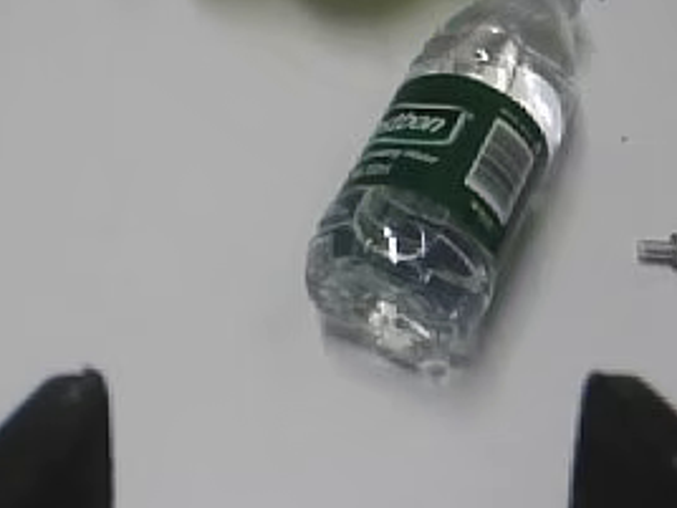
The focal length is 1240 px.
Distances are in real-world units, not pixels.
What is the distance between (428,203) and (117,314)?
0.388ft

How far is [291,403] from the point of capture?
402 mm

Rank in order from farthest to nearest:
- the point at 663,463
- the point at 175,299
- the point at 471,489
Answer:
the point at 175,299
the point at 471,489
the point at 663,463

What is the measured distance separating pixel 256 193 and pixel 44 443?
0.356 m

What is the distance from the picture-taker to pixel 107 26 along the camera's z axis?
514mm

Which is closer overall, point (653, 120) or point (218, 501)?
point (218, 501)

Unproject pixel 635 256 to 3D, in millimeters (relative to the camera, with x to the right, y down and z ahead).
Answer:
(102, 0, 431)

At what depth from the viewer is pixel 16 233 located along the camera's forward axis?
45.0cm

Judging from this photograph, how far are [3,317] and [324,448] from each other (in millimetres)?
122

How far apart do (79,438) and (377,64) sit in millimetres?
399

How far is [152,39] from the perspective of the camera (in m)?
0.509

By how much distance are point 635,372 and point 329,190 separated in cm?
12.5

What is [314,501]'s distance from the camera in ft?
1.253

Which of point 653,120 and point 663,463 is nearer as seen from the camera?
point 663,463

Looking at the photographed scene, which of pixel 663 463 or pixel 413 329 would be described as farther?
pixel 413 329

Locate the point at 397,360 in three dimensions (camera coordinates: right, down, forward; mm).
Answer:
(19, 34, 411)

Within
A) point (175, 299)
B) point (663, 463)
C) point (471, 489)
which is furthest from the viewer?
point (175, 299)

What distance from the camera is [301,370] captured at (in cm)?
41.0

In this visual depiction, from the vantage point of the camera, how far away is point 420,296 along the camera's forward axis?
381mm

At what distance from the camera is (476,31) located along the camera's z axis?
43.0cm

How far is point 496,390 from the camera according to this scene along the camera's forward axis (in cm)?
40.2

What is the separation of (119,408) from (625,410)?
12.27 inches

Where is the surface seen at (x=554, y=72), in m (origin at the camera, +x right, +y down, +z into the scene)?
(0.075, -0.063, 0.430)
